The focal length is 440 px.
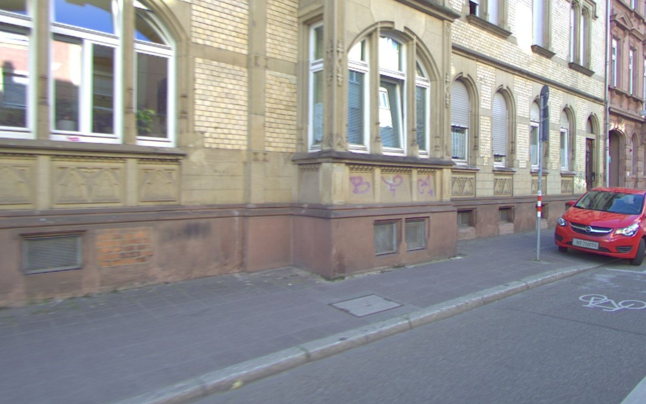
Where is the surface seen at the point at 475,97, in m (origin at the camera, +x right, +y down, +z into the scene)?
(3.97, -2.62, 11.30)

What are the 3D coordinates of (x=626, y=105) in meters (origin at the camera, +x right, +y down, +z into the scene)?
(13.01, -3.99, 18.58)

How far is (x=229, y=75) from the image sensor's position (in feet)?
21.9

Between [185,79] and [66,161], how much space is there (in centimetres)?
189

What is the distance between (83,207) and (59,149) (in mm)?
728

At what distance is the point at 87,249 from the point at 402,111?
554 cm

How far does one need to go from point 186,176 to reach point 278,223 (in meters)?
1.62

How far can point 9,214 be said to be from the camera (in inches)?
195

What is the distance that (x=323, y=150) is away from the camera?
266 inches

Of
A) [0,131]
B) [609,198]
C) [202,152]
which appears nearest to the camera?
[0,131]

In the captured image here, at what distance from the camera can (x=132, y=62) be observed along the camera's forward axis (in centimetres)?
579

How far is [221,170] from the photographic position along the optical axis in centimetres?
664

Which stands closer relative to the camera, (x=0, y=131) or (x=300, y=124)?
(x=0, y=131)

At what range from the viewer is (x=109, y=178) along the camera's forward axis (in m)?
5.69

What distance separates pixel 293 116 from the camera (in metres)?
7.30

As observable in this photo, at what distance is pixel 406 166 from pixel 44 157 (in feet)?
17.8

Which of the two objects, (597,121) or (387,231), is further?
(597,121)

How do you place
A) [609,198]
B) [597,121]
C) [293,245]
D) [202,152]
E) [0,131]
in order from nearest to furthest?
[0,131]
[202,152]
[293,245]
[609,198]
[597,121]

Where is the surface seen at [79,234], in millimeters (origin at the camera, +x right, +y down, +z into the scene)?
(-3007, 379, 5469)

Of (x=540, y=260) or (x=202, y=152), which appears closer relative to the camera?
(x=202, y=152)

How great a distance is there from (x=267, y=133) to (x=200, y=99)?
116 centimetres

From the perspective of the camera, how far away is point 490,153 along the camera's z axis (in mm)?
11677

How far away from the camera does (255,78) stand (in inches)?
269
